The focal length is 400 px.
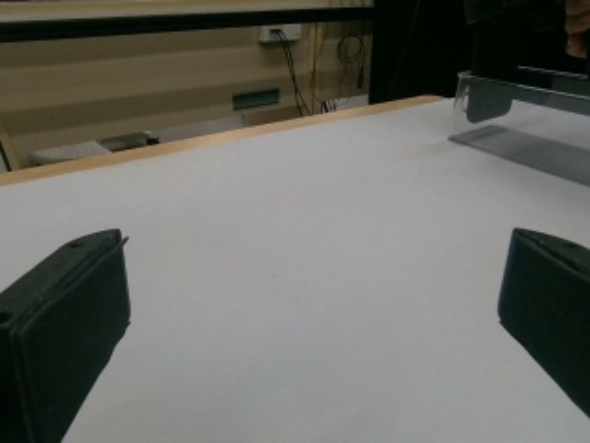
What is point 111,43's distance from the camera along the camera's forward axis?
1.226 meters

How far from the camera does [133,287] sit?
236mm

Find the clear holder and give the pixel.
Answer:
(561, 154)

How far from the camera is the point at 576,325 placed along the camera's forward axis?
74 mm

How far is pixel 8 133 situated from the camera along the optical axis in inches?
46.51

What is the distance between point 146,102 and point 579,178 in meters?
1.318

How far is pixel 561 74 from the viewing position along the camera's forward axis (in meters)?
0.435

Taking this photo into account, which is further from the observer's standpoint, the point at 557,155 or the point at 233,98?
the point at 233,98

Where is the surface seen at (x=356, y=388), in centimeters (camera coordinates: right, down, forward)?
(2.7, 7.5, 18.0)

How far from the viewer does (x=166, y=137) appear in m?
1.487

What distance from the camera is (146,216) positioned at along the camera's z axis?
1.015ft

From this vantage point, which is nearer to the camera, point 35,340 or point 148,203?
point 35,340

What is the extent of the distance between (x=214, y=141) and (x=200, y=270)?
0.995 feet

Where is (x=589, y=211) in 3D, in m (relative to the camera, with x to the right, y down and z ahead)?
(0.233, -0.008, 0.331)

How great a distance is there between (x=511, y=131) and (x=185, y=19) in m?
0.923

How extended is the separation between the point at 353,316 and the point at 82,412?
0.138 meters

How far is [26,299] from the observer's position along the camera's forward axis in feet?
0.196
